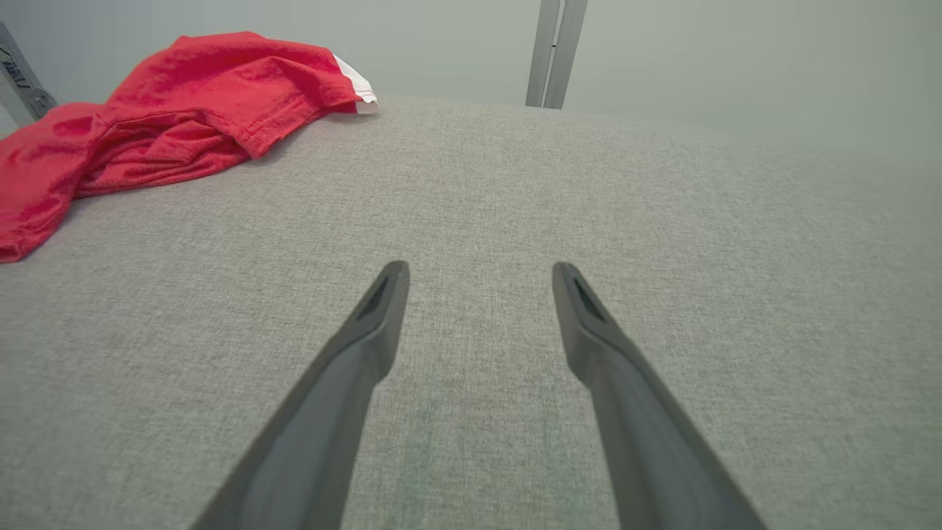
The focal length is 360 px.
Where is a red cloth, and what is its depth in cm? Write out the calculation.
Pixel: (217, 96)
Edges: (134, 69), (181, 180)
Span in pixels = √((181 − 134)² + (180 − 69)²) = 121 px
Physical span ≈ 8.2 cm
Depth = focal length × physical span ÷ span in pixels = 360 × 8.2 ÷ 121 = 24.4 cm
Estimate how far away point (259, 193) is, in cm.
23.2
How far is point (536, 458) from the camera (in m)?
0.135
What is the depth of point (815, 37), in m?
0.590
